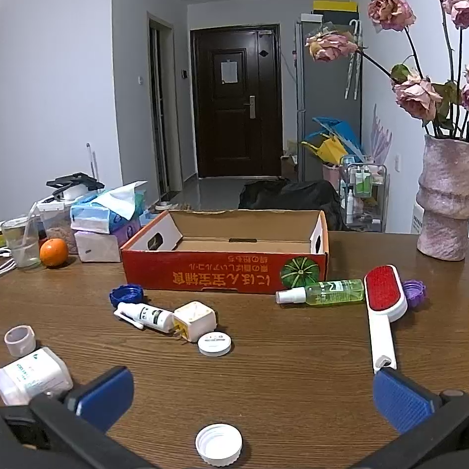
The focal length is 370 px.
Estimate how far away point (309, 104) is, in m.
2.873
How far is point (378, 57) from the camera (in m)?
2.089
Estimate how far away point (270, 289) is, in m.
0.568
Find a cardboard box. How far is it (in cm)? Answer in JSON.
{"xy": [255, 254], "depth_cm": 54.3}
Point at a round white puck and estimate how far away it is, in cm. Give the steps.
Position in the image: (213, 344)
Opposite edges: (198, 344), (231, 344)
Span in the image = 231 - 198 = 33 px
Actual span: about 4.2 cm
Depth = focal length * actual span / span in the image = 370 * 4.2 / 33 = 47.1 cm
